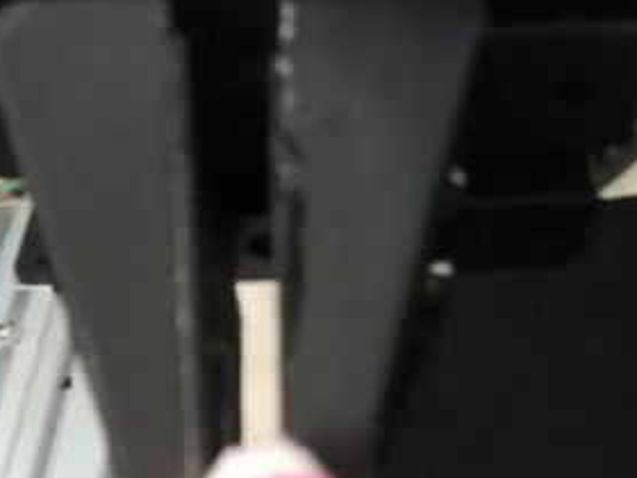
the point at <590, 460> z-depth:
16.3 inches
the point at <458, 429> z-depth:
17.0 inches
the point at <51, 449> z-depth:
18.0 inches
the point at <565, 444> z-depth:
16.5 inches
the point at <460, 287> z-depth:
18.6 inches
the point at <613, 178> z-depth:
19.4 inches
